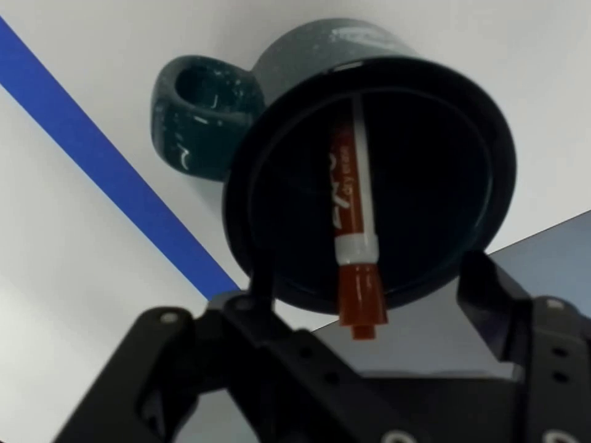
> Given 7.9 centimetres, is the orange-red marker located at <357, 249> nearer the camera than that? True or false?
False.
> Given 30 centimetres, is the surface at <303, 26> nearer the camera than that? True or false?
True.
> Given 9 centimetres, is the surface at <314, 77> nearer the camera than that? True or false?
False.
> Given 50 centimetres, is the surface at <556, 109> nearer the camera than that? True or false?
True.
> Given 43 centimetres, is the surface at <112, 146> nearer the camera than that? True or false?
True.
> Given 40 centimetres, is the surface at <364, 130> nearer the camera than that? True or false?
True.
